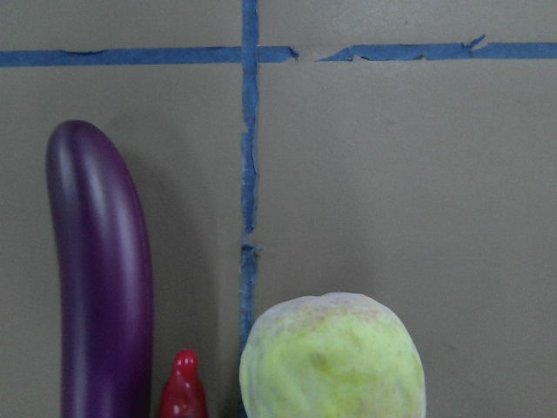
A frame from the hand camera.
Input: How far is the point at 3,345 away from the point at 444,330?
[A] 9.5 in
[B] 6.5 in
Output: [A]
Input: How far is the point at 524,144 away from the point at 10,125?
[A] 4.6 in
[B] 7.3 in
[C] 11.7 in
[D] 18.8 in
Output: [C]
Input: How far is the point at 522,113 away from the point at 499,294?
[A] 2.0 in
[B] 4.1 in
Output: [B]
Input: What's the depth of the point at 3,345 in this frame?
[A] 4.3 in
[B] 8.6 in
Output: [B]
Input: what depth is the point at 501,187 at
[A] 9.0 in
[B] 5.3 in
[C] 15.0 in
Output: [A]
